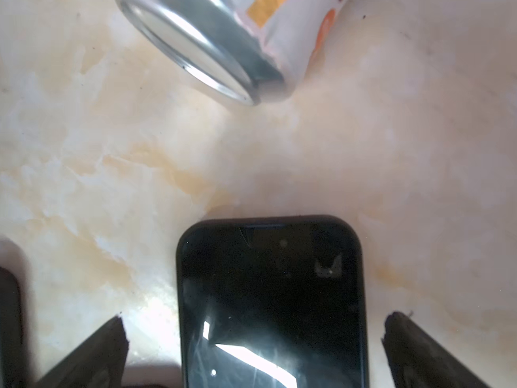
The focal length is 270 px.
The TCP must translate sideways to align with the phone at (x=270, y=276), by 0.7cm to the right.
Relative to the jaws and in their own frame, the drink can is 0.2cm to the left, 9.1cm up and 0.5cm forward.
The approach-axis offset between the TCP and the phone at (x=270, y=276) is 1.7cm.
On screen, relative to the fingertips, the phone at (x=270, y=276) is higher.
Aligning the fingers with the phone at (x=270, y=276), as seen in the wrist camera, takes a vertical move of 0.6cm up.
